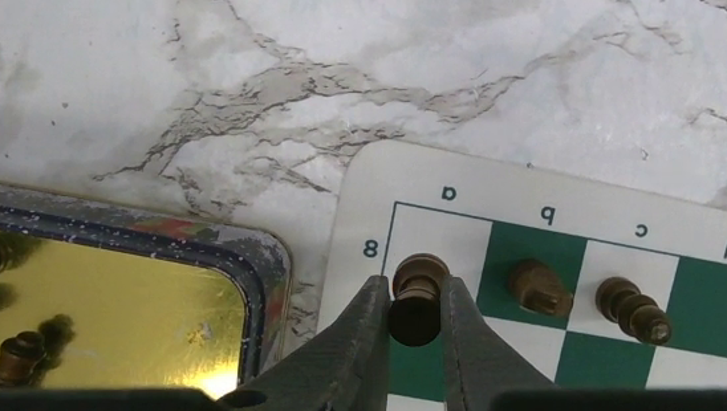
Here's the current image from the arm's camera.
- Verify: the surface at <434, 305> has smaller depth from the camera than the surface at <675, 287>.
= yes
- what's the real distance the surface at <488, 374> to the surface at <410, 105>
[inches] Just the number.
= 6
- What distance separates the surface at <434, 305> from the surface at <689, 354> (inches)? Just the number.
= 5
- Need depth of the surface at <488, 374> from the camera. [inches] Just the number.
= 3
- What distance separates the surface at <324, 296> from the camera (inches)? Just the number.
= 9
